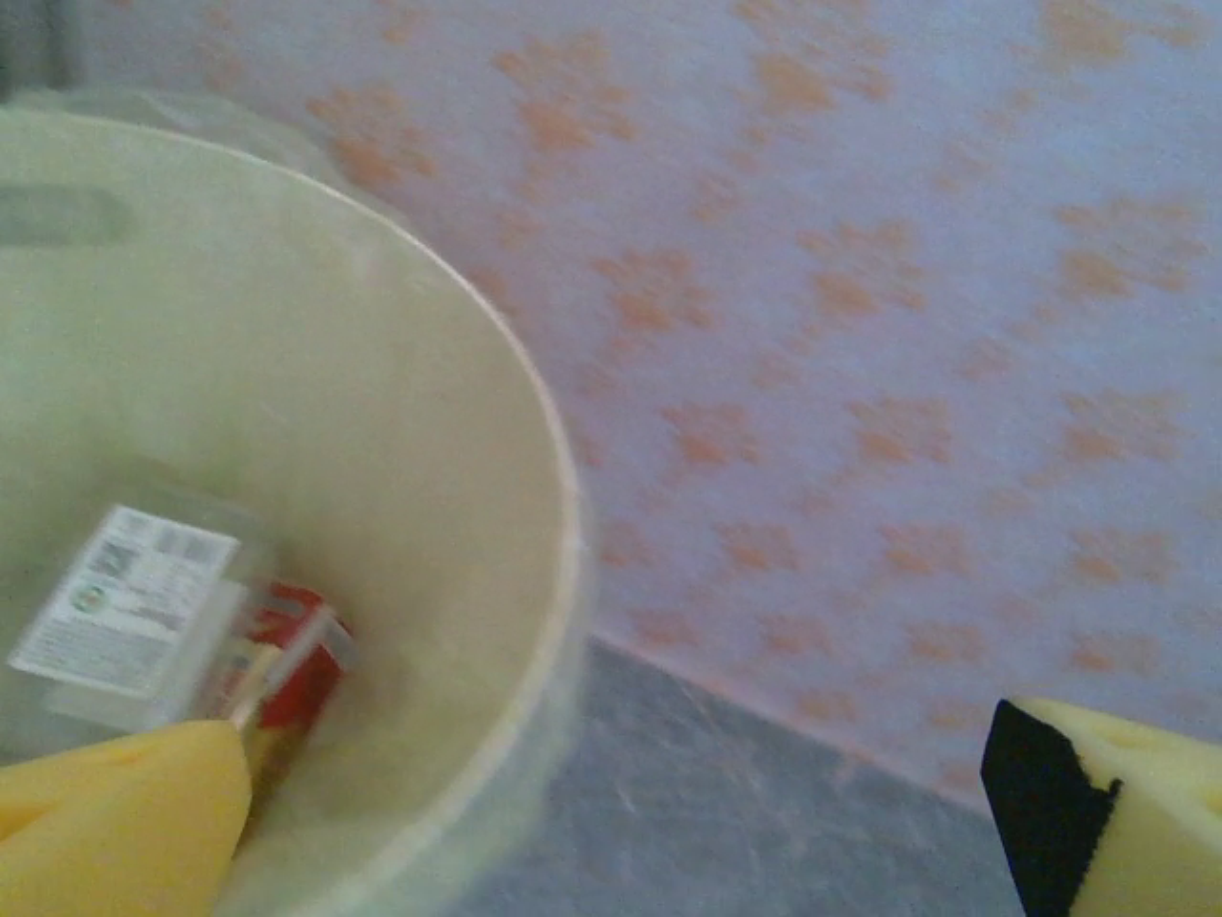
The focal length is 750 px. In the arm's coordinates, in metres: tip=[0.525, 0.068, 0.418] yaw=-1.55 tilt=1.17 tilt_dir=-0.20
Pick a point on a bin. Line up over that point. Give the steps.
Bin: at (558, 516)
Where the gripper would land: (404, 872)
Error right in the image: about 0.033 m
Error up in the image: about 0.106 m
Image right, in the arm's axes = (cos(yaw), sin(yaw)) = (cos(-1.55), sin(-1.55)) = (0.021, -1.000)
Image up, in the arm's axes = (-sin(yaw), cos(yaw)) = (1.000, 0.021)
Move = error right * image right + error up * image up = 0.033 * (0.021, -1.000) + 0.106 * (1.000, 0.021) = (0.107, -0.031) m
Target = tip + move = (0.525, 0.068) + (0.107, -0.031) = (0.632, 0.037) m
Distance to move = sqrt(0.107^2 + (-0.031)^2) = 0.111 m
Lined up already (within 0.02 m)? 0.111 >= 0.02, so no
